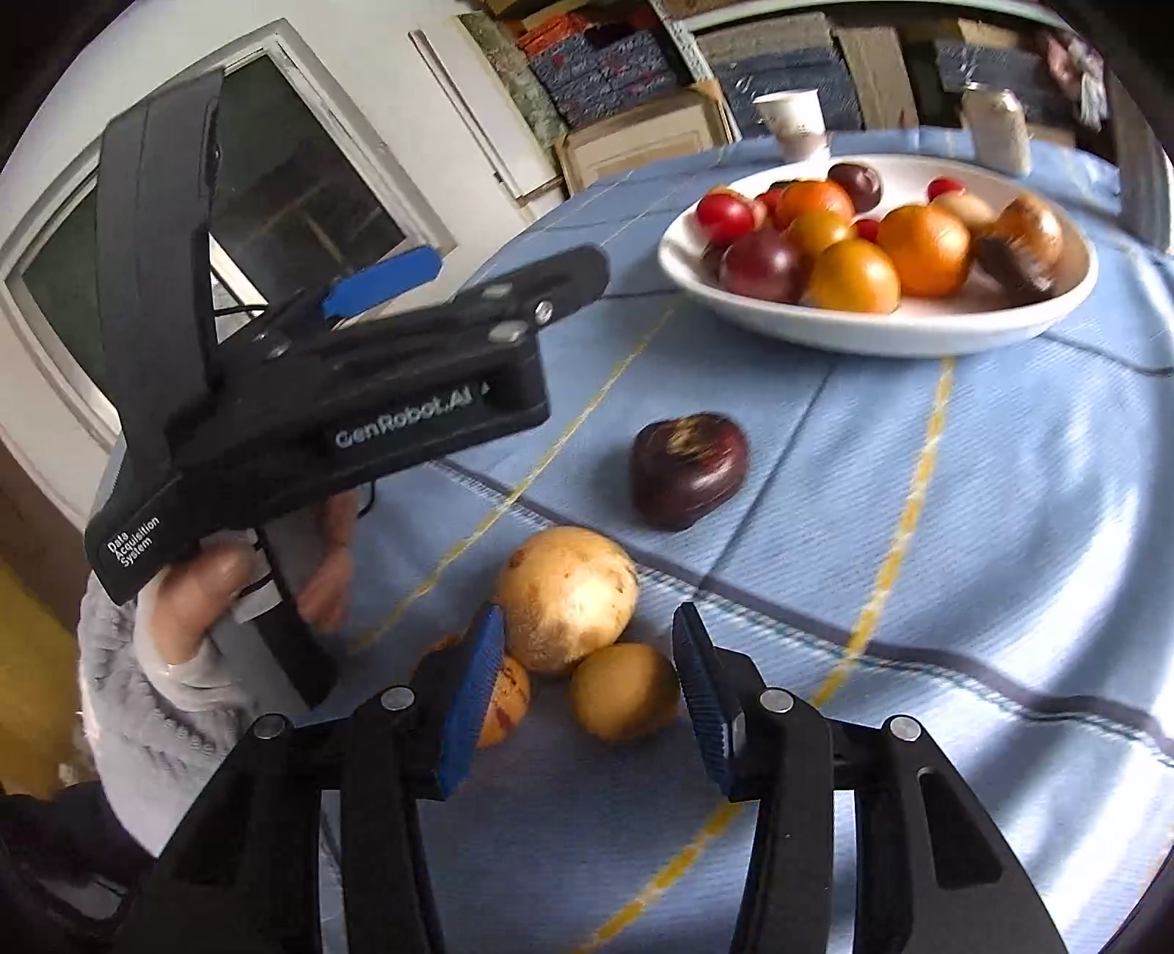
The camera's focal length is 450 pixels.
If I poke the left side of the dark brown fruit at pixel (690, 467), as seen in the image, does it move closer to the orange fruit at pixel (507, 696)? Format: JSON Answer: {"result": "no"}
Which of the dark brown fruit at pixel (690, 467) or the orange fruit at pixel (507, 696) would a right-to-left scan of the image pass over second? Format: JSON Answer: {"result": "the orange fruit"}
